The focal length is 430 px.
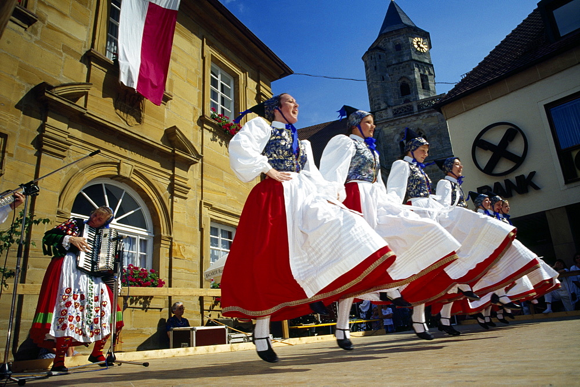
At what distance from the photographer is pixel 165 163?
9.52 meters

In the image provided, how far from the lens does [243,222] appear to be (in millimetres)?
3568

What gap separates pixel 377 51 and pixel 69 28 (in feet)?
163

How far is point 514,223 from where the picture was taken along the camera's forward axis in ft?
48.6

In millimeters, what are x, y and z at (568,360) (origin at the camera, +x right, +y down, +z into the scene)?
(1198, 719, 1834)

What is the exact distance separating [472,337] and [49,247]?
4924 mm

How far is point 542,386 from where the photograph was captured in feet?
4.20

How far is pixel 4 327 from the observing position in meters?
5.98

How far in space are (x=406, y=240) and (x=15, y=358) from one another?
18.4ft

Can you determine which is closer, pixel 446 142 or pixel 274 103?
pixel 274 103

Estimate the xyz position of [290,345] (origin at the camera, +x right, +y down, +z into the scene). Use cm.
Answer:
(2, 270, 756)

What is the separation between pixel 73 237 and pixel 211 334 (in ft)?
11.9

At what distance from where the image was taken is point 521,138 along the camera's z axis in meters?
14.2

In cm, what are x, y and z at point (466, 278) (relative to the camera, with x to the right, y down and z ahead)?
(211, 102, 510)

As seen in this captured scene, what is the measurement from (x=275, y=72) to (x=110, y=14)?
21.7ft

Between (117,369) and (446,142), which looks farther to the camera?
(446,142)

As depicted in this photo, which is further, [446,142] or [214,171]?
[446,142]

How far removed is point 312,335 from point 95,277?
7.21 m

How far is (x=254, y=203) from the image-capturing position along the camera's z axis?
364cm

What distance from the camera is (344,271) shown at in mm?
3033

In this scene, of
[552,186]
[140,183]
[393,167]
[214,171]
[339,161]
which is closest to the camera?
[339,161]

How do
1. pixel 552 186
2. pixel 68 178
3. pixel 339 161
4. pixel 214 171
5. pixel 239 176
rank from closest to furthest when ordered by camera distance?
pixel 239 176 → pixel 339 161 → pixel 68 178 → pixel 214 171 → pixel 552 186

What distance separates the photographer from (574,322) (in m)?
5.38
